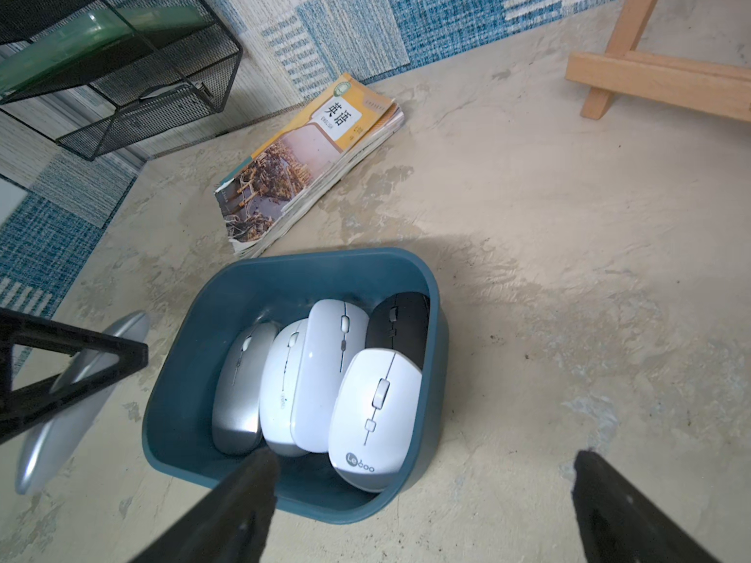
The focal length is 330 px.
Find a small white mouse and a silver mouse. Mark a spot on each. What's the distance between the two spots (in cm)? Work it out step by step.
Small white mouse: at (379, 393), depth ~ 20.5 cm
Silver mouse: at (236, 425), depth ~ 28.5 cm
Offset in the image plane ~ 14.4 cm
Depth offset = 28.5 - 20.5 = 8.0 cm
Straight-line distance = sqrt(offset in the image plane**2 + depth offset**2) = sqrt(14.4**2 + 8.0**2) = 16.5 cm
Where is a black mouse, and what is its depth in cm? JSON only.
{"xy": [398, 322], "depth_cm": 26.2}
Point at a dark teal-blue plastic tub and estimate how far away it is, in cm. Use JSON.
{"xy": [262, 290], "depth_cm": 33.4}
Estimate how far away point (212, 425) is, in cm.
30.5
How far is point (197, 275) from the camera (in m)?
0.447
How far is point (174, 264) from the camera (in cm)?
48.1
